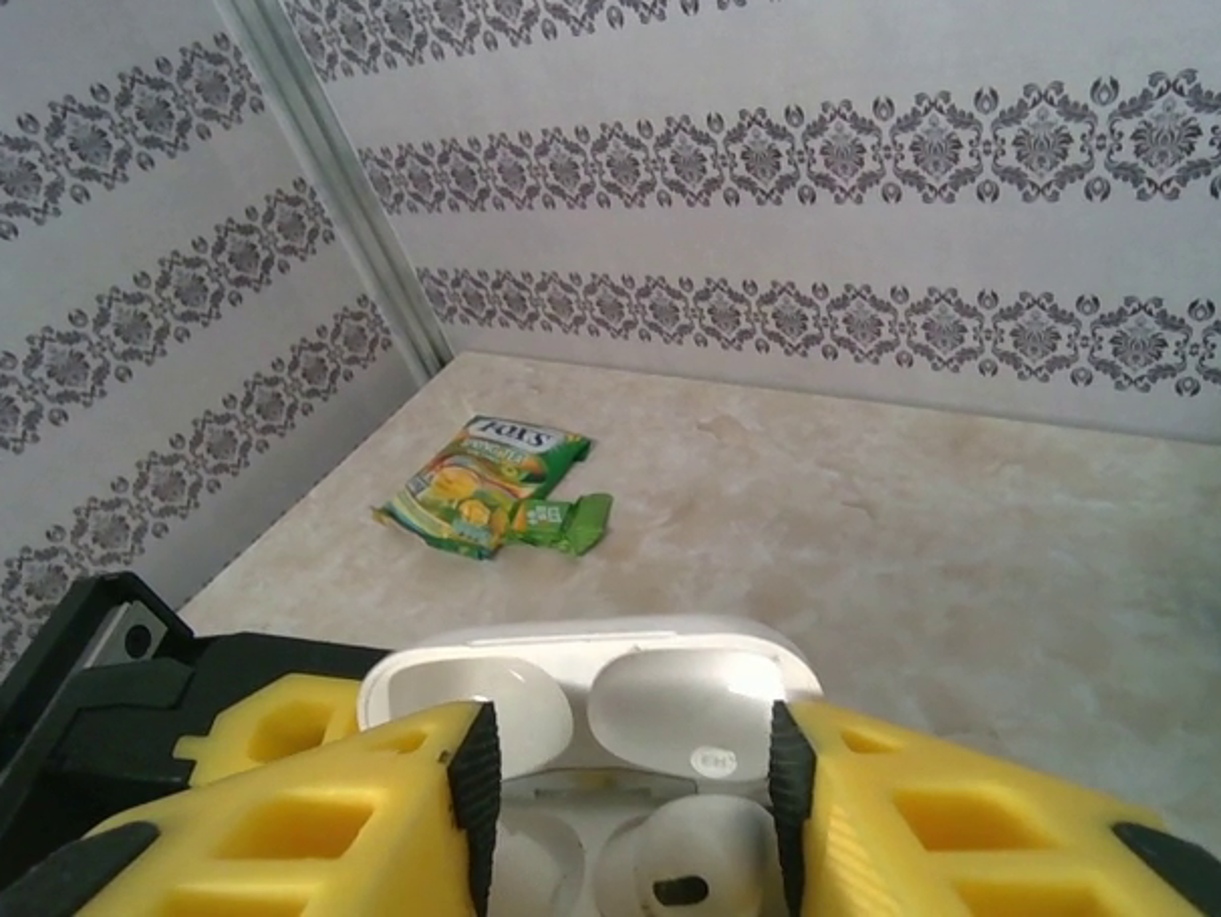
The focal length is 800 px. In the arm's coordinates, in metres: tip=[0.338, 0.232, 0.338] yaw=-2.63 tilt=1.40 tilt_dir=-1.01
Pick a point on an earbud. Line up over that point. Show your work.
Earbud: at (684, 861)
Where the gripper would land: (644, 756)
Gap right in the picture ≈ 0.004 m
Gap up in the picture ≈ -0.010 m
Picture right, in the arm's axes = (cos(yaw), sin(yaw)) = (cos(-2.63), sin(-2.63)) = (-0.872, -0.490)
Picture up, in the arm's axes = (-sin(yaw), cos(yaw)) = (0.490, -0.872)
Move = gap right · picture right + gap up · picture up = 0.004 · (-0.872, -0.490) + (-0.010) · (0.490, -0.872) = (-0.008, 0.007) m
New position = tip + move = (0.338, 0.232) + (-0.008, 0.007) = (0.330, 0.239) m
Distance to move = √((-0.008)² + 0.007²) = 0.011 m
Already lined up (within 0.02 m)? 0.011 < 0.02, so yes
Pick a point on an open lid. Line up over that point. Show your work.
Open lid: at (593, 678)
Where the gripper would land: (644, 756)
Gap right in the picture ≈ -0.004 m
Gap up in the picture ≈ 0.007 m
Picture right, in the arm's axes = (cos(yaw), sin(yaw)) = (cos(-2.63), sin(-2.63)) = (-0.872, -0.490)
Picture up, in the arm's axes = (-sin(yaw), cos(yaw)) = (0.490, -0.872)
Move = gap right · picture right + gap up · picture up = -0.004 · (-0.872, -0.490) + 0.007 · (0.490, -0.872) = (0.007, -0.004) m
New position = tip + move = (0.338, 0.232) + (0.007, -0.004) = (0.345, 0.228) m
Distance to move = √(0.007² + (-0.004)²) = 0.008 m
Already lined up (within 0.02 m)? 0.008 < 0.02, so yes
